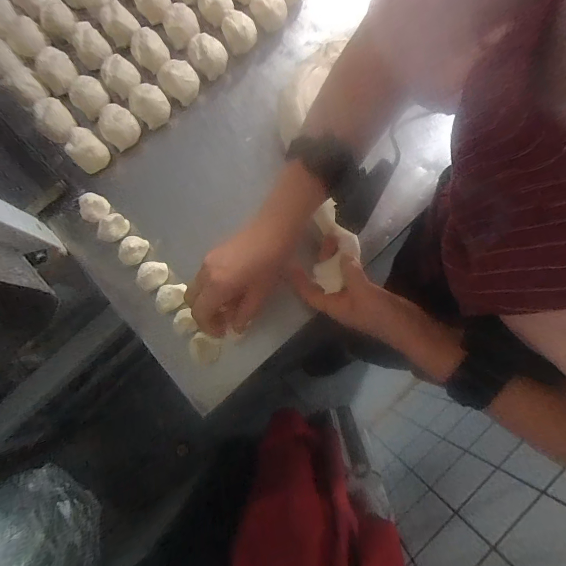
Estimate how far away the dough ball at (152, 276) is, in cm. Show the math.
Endpoints: (136, 276), (169, 276)
Real size: about 4.0 cm
Size in pixels = 169 - 136 = 33 px
Focal length: about 330 px
Depth = focal length * real size / size in pixels = 330 * 4.0 / 33 = 40.0 cm
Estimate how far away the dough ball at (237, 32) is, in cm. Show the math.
Endpoints: (237, 10), (237, 55)
Real size: about 6.5 cm
Size in pixels = 55 - 10 = 45 px
Depth = focal length * real size / size in pixels = 330 * 6.5 / 45 = 47.7 cm
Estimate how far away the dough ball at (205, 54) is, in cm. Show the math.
Endpoints: (191, 38), (224, 72)
Real size: about 6.7 cm
Size in pixels = sqrt((224 - 191)^2 + (72 - 38)^2) = 47 px
Depth = focal length * real size / size in pixels = 330 * 6.7 / 47 = 47.0 cm
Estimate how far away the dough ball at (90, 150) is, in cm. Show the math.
Endpoints: (70, 132), (106, 167)
Real size: about 6.7 cm
Size in pixels = sqrt((106 - 70)^2 + (167 - 132)^2) = 50 px
Depth = focal length * real size / size in pixels = 330 * 6.7 / 50 = 44.2 cm
